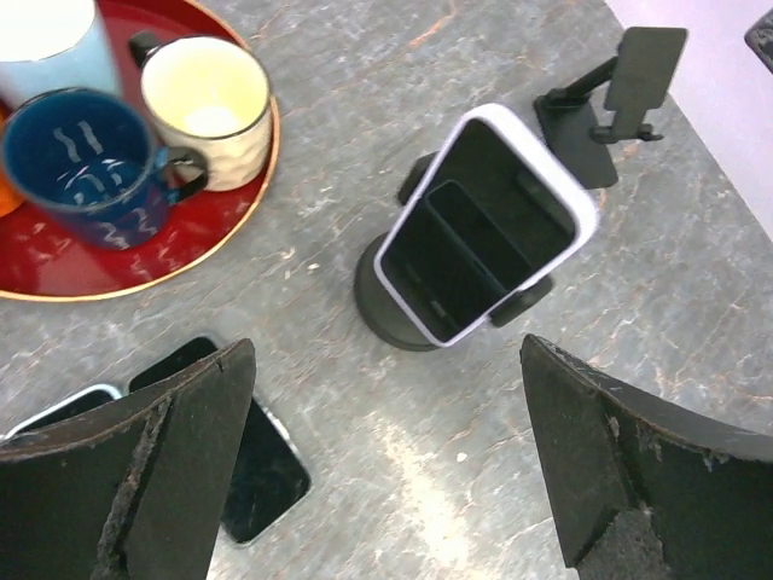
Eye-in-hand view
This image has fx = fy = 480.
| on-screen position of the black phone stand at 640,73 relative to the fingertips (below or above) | above |
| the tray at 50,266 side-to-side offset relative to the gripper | left: 10.2 in |
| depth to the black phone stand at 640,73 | 16.2 in |
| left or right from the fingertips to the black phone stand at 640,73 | right |
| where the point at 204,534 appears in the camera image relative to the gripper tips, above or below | below |
